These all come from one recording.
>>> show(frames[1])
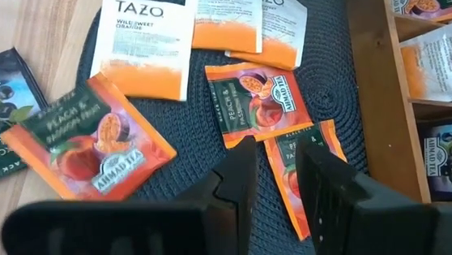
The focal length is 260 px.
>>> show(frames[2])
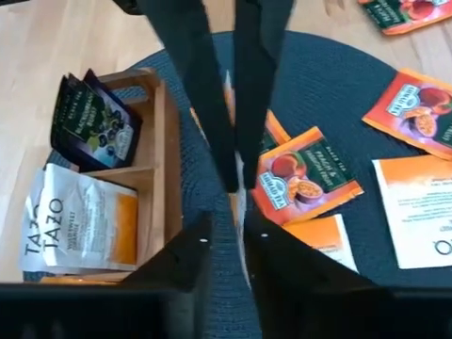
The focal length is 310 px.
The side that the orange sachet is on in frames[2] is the right.
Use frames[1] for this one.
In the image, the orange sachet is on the left.
